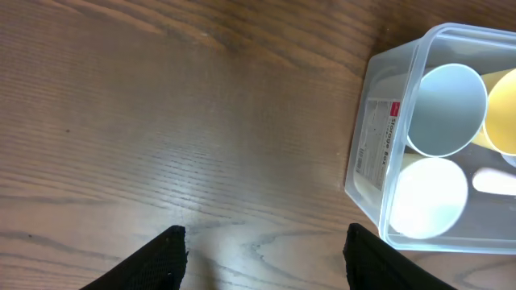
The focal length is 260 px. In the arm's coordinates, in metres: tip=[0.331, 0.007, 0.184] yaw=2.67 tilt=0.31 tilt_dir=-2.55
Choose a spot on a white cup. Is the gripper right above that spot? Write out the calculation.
White cup: pixel (430, 196)
Where the gripper would land: (231, 143)
Gap right in the image ≈ 0.169 m
Gap up in the image ≈ -0.034 m
Image right, in the arm's axes = (cos(yaw), sin(yaw)) = (cos(2.67), sin(2.67)) = (-0.891, 0.454)
Image up, in the arm's axes = (-sin(yaw), cos(yaw)) = (-0.454, -0.891)
Move = gap right · image right + gap up · image up = 0.169 · (-0.891, 0.454) + (-0.034) · (-0.454, -0.891) = (-0.135, 0.107) m
Target = tip + move = (0.331, 0.007) + (-0.135, 0.107) = (0.196, 0.114) m
Distance to move = √((-0.135)² + 0.107²) = 0.172 m
Lined up (within 0.02 m)? 0.172 ≥ 0.02, so no
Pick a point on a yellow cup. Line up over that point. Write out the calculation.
Yellow cup: pixel (495, 138)
Where the gripper would land: (231, 143)
Gap right in the image ≈ 0.227 m
Gap up in the image ≈ 0.017 m
Image right, in the arm's axes = (cos(yaw), sin(yaw)) = (cos(2.67), sin(2.67)) = (-0.891, 0.454)
Image up, in the arm's axes = (-sin(yaw), cos(yaw)) = (-0.454, -0.891)
Move = gap right · image right + gap up · image up = 0.227 · (-0.891, 0.454) + 0.017 · (-0.454, -0.891) = (-0.210, 0.088) m
Target = tip + move = (0.331, 0.007) + (-0.210, 0.088) = (0.121, 0.095) m
Distance to move = √((-0.210)² + 0.088²) = 0.228 m
Lined up before moving (within 0.02 m)? 0.228 ≥ 0.02, so no
